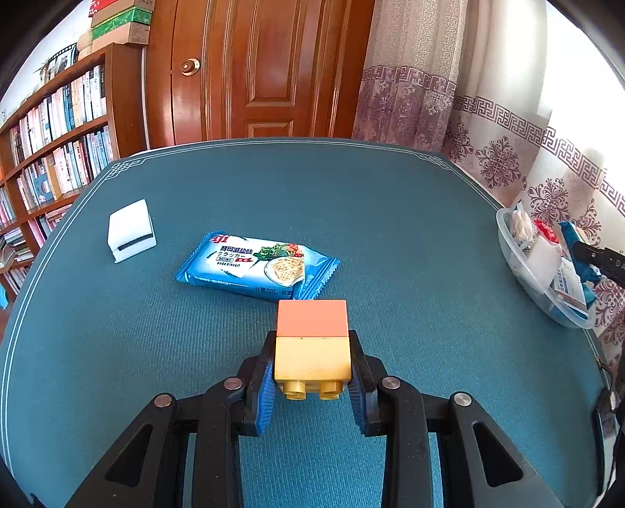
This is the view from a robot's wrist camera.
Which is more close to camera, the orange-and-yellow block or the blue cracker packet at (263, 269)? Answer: orange-and-yellow block
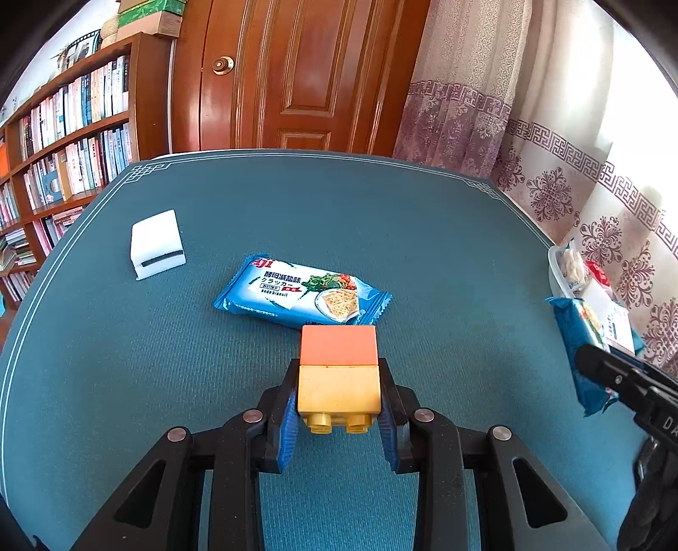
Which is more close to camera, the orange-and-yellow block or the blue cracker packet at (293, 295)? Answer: orange-and-yellow block
